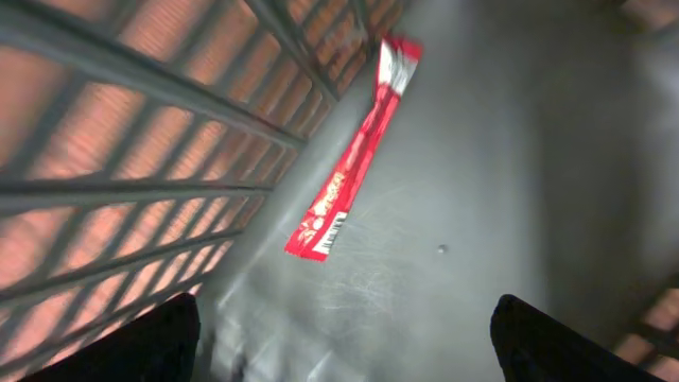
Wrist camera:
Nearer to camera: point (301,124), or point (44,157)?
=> Point (44,157)
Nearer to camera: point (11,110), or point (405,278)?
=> Point (11,110)
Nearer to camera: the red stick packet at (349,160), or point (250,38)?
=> Point (250,38)
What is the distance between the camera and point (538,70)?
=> 8.7 inches
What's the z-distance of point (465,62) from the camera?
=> 8.8 inches
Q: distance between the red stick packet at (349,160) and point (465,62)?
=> 3.9 inches
